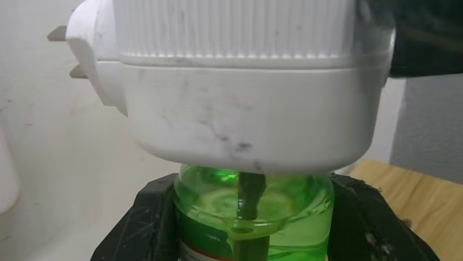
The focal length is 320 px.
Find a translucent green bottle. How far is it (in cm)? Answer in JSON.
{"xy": [254, 231], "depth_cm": 6.8}
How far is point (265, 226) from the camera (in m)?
0.07
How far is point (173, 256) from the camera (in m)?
0.08
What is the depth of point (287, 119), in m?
0.05
